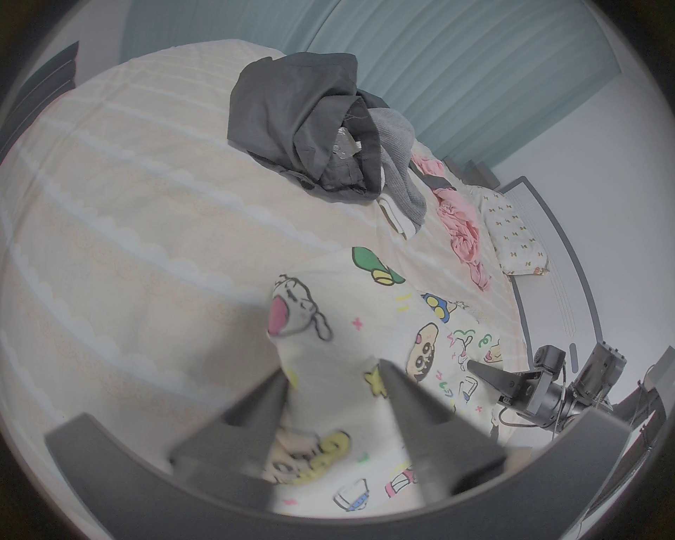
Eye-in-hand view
<question>What distance separates the surface at (454, 172) from the camera, in cm?</question>
<answer>121.7 cm</answer>
<question>If I'm looking through this camera, how far away is the surface at (360, 139), in cm?</question>
<answer>22.1 cm</answer>
<question>What's the depth of the surface at (305, 111) in this frame, in cm?</question>
<answer>15.5 cm</answer>
<question>Where along the depth axis is the surface at (223, 248), counting from the camera, in cm?</question>
<answer>13.4 cm</answer>
<question>Can you tell how far the surface at (215, 408) is from the camera, in cm?</question>
<answer>8.8 cm</answer>
